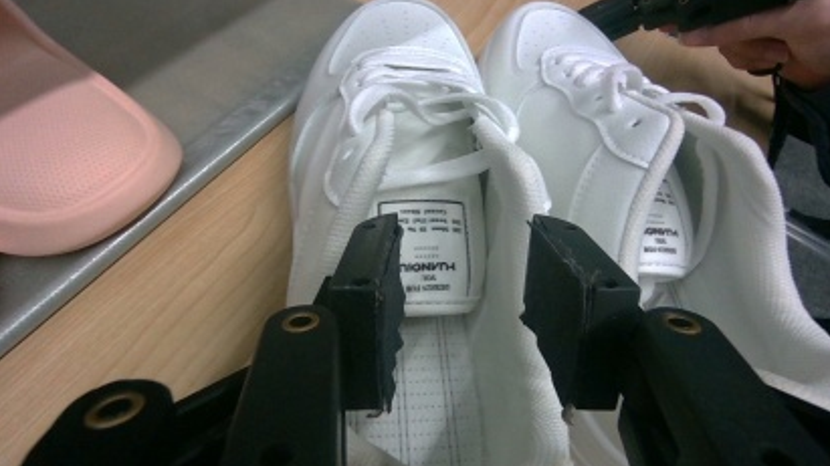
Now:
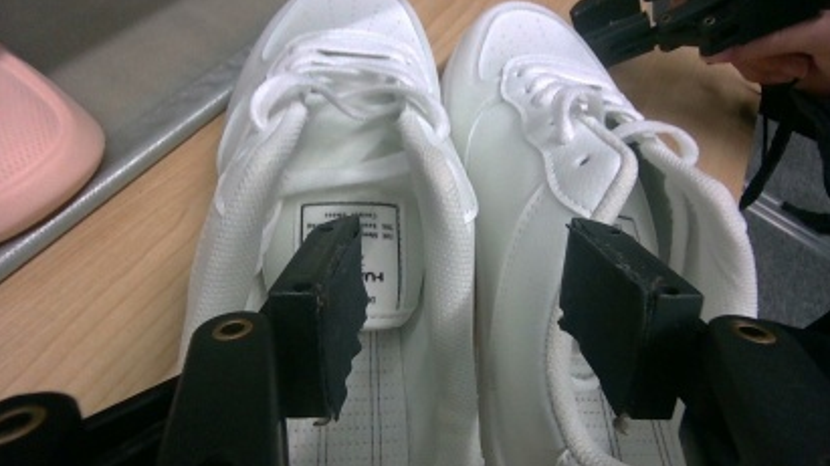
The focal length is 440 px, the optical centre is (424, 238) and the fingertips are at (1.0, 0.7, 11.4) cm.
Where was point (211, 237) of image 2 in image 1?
[323, 227]
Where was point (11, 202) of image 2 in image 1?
[105, 208]
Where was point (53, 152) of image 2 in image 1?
[143, 161]
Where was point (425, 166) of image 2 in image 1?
[510, 162]
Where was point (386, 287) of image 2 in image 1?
[458, 276]
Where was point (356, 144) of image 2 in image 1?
[424, 147]
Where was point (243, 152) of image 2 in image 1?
[348, 152]
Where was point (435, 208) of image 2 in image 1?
[518, 199]
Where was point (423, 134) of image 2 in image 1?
[500, 135]
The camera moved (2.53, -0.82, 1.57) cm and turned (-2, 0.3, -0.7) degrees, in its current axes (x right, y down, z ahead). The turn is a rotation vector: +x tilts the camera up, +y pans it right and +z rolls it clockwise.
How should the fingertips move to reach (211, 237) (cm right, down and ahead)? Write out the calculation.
In image 1: (323, 227)
Lens distortion: small
With the camera's turn undone = (323, 227) rotated by (2, -0.3, 0.7) degrees = (321, 210)
Shift in x = 321 - 211 = 110 px
Pixels from centre = 321 - 424 = -103 px
Depth = (focal length * move right - pixels from centre * move ahead) / shift = (440 * 2.53 - (-103) * 1.57) / 110 = (1113.2 - (-161.71)) / 110 = 1274.91 / 110 = 11.6 cm
Right of the camera = (x - centre x) * depth / focal length = (211 - 424) * 11.6 / 440 = -5.6 cm
Down from the camera = (y - centre y) * depth / focal length = (237 - 238) * 11.6 / 440 = 0.0 cm
From the fingertips = (right, down, depth) - fingertips = (-5.6, 0.0, 11.6) - (1.0, 0.7, 11.4) = (-6.6, -0.7, 0.2) cm
Would closing now pinch that exact spot? no
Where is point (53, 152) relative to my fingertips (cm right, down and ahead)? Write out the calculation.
In image 1: (143, 161)
Lens distortion: small
With the camera's turn undone = (143, 161) rotated by (2, -0.3, 0.7) degrees = (139, 141)
Shift in x = 139 - 53 = 86 px
Pixels from centre = 139 - 424 = -285 px
Depth = (focal length * move right - pixels from centre * move ahead) / shift = (440 * 2.53 - (-285) * 1.57) / 86 = (1113.2 - (-447.45)) / 86 = 1560.65 / 86 = 18.1 cm
Right of the camera ≈ -15.4 cm
Down from the camera ≈ -3.6 cm
From the fingertips = (right, down, depth) - fingertips = (-15.4, -3.6, 18.1) - (1.0, 0.7, 11.4) = (-16.4, -4.3, 6.7) cm
Would closing now pinch that exact spot? no
